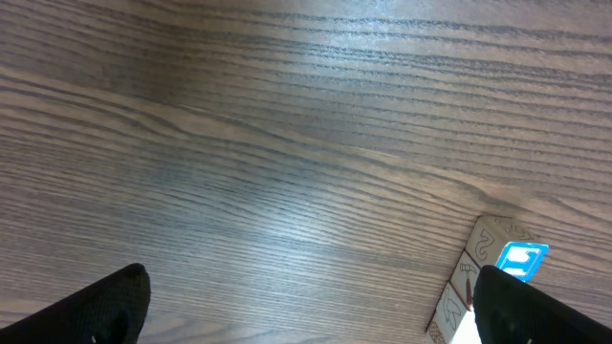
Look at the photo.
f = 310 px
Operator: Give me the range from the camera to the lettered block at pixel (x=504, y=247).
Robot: 19.1 cm.
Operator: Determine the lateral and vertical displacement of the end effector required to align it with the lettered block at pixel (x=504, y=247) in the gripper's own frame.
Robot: 12.3 cm right, then 5.3 cm down.
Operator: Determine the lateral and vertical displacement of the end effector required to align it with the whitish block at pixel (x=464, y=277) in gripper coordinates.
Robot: 11.4 cm right, then 9.4 cm down.
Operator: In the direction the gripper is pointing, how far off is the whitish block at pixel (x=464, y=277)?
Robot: 9.7 cm.
